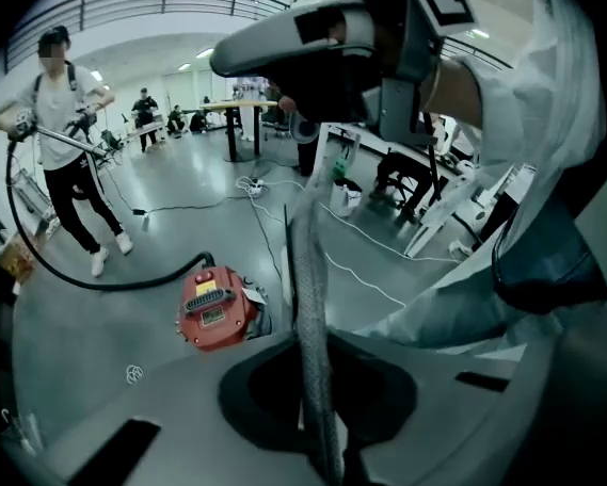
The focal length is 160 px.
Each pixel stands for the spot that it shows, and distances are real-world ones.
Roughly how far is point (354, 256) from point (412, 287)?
0.536 meters

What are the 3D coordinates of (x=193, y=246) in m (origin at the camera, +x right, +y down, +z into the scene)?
(-0.795, 0.020, 1.045)

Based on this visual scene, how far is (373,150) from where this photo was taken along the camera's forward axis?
359.3 centimetres

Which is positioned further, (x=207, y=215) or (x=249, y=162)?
(x=249, y=162)

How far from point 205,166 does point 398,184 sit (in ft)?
8.720

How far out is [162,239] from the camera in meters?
1.031

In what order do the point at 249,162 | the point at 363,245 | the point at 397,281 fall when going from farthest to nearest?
the point at 249,162
the point at 363,245
the point at 397,281

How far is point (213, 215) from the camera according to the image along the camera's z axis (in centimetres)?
127.9

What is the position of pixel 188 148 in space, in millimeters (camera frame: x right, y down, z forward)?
(-2004, -1659, 2268)

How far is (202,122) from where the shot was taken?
122.66 inches

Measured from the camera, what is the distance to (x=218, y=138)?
2.726 metres

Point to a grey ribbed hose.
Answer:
(310, 322)

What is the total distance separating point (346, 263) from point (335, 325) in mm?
467

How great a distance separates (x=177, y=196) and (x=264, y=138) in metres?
2.281

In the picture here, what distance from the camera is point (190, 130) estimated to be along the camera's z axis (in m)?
3.134

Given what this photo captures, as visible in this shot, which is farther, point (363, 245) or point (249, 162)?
point (249, 162)

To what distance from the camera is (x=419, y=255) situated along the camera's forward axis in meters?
1.352

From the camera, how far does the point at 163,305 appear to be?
0.744 metres
